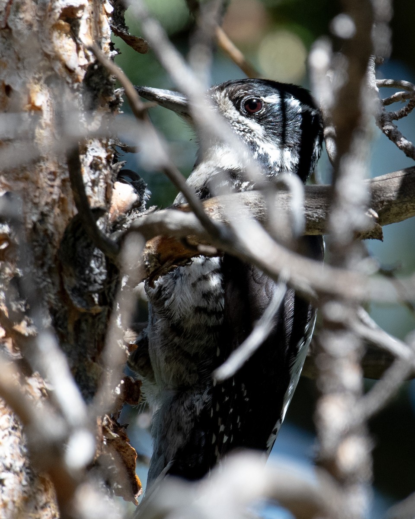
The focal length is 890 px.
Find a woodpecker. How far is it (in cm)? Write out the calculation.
Position in the image: (228, 296)
Endpoints: (197, 477), (262, 82)
Size in pixels = √((262 - 197)² + (477 - 82)²) = 400 px
Physical size ≈ 13.5 cm
Distance from the camera = focal length × physical size / size in pixels = 890 × 13.5 / 400 = 30.0 cm
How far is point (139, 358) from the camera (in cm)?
31.9
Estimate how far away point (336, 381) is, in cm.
16.6
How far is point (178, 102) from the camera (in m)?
0.306
